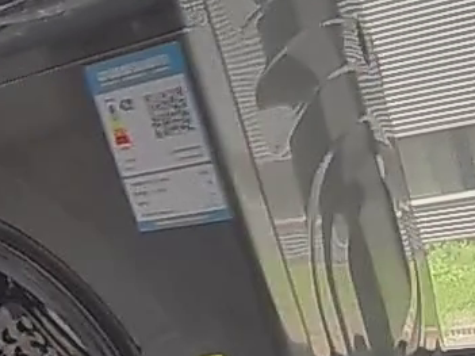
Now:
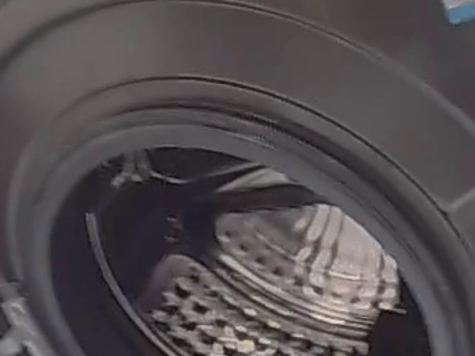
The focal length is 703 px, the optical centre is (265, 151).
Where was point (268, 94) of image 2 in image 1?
[29, 240]
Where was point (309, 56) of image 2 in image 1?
[54, 224]
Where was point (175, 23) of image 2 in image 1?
out of view
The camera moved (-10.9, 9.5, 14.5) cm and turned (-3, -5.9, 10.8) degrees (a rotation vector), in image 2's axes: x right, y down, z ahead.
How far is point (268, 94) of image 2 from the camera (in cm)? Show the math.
Same point in image 1: (29, 240)
Lens distortion: too large to triangulate
Depth by eye ≈ 36.9 cm
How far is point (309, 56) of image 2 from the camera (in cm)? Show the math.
Same point in image 1: (54, 224)
Lens distortion: too large to triangulate
Depth by eye ≈ 34.6 cm
